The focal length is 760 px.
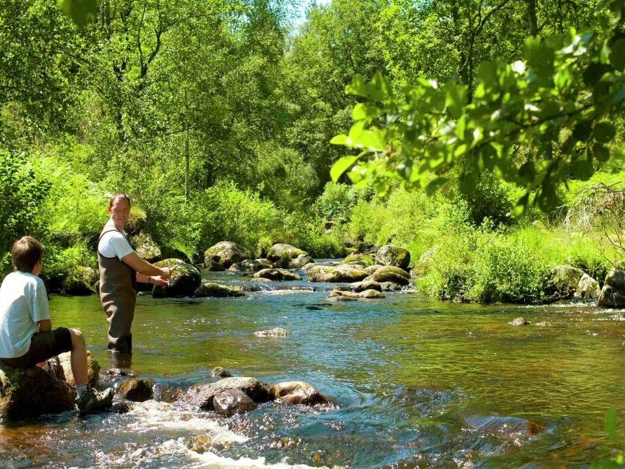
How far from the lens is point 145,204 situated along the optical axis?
87.8ft

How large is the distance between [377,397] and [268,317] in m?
6.90

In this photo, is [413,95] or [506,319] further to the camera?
[506,319]

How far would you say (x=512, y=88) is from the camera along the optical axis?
181 centimetres

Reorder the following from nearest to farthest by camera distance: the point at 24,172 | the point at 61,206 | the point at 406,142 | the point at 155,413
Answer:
1. the point at 406,142
2. the point at 155,413
3. the point at 24,172
4. the point at 61,206

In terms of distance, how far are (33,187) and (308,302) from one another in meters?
7.12

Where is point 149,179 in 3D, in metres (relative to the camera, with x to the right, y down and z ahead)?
(-6.04, -2.03, 28.03)

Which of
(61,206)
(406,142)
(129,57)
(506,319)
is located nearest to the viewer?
(406,142)

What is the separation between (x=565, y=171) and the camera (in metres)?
2.14

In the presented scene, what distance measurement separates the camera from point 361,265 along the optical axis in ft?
82.3

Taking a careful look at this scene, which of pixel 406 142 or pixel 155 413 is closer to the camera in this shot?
pixel 406 142

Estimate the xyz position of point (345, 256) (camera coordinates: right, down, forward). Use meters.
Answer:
(1.46, 0.97, 34.26)

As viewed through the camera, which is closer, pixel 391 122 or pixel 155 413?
pixel 391 122

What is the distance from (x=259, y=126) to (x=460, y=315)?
2365cm

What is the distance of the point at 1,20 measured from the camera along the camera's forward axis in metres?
16.7

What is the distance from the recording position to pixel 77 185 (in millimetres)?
23981

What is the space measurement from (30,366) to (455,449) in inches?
162

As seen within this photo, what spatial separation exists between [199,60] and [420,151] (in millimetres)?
32507

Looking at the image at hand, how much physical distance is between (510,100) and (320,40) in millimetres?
54164

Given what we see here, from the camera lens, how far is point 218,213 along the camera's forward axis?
107 feet

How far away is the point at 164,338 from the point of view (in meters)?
12.1

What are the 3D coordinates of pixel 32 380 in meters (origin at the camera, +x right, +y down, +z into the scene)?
(-2.78, 1.45, 7.48)

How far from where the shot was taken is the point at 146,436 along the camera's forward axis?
22.5 feet
